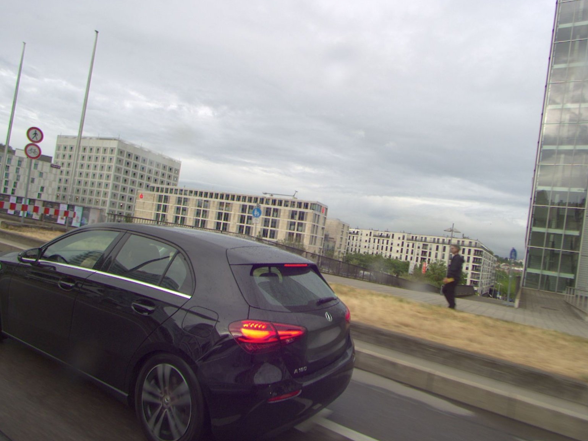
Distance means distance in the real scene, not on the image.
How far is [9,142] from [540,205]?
1680 inches

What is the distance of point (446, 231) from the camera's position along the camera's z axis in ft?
114

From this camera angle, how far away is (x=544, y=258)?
110 feet

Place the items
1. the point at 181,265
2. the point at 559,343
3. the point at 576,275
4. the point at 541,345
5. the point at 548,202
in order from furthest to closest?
the point at 548,202
the point at 576,275
the point at 559,343
the point at 541,345
the point at 181,265

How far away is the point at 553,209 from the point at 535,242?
3485 millimetres

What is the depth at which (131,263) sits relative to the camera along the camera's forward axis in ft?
10.6

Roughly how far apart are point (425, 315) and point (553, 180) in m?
34.2

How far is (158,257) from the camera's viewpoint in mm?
2789

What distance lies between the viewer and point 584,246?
35.6m

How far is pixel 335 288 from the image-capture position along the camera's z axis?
10.3ft

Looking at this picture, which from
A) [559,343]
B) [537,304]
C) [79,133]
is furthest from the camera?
[537,304]

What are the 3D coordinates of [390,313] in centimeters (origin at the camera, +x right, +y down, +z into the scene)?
(169, 158, 659)

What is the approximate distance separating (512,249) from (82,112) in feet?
67.8

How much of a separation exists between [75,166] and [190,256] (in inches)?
687

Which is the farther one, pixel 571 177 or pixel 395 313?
pixel 571 177

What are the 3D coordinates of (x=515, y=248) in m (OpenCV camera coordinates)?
(10.38, 1.29, 17.63)

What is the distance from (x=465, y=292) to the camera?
41654 mm

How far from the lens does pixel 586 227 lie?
35.7 meters

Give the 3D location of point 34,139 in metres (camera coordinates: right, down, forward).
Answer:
(-9.95, -2.98, 14.60)

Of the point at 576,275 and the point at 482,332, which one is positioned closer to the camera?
the point at 482,332

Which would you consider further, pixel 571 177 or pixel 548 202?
pixel 548 202

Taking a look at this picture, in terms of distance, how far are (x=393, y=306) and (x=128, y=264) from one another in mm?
5634

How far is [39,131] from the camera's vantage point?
48.2 ft
